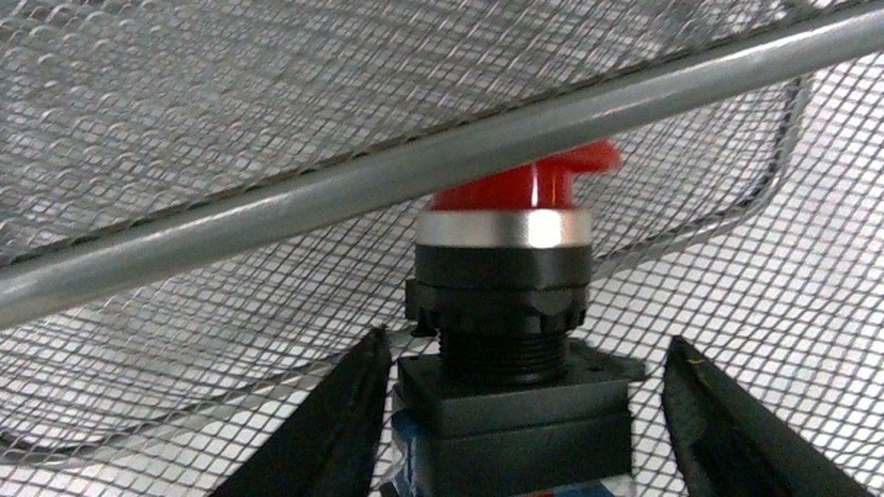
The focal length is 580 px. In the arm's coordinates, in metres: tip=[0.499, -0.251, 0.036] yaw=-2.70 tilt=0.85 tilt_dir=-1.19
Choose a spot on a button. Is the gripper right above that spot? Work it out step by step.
Button: at (506, 290)
Going straight down, the gripper lands at: (516, 332)
Offset right in the picture: about -0.005 m
Offset up in the picture: about 0.004 m
Picture right, in the arm's axes = (cos(yaw), sin(yaw)) = (cos(-2.70), sin(-2.70)) = (-0.904, -0.427)
Picture up, in the arm's axes = (-sin(yaw), cos(yaw)) = (0.427, -0.904)
Move = offset right * picture right + offset up * picture up = -0.005 * (-0.904, -0.427) + 0.004 * (0.427, -0.904) = (0.006, -0.001) m
Goal = tip + move = (0.499, -0.251) + (0.006, -0.001) = (0.505, -0.252) m
Length of the move = sqrt(0.006^2 + (-0.001)^2) = 0.006 m
Lined up (within 0.02 m)? 0.006 < 0.02, so yes
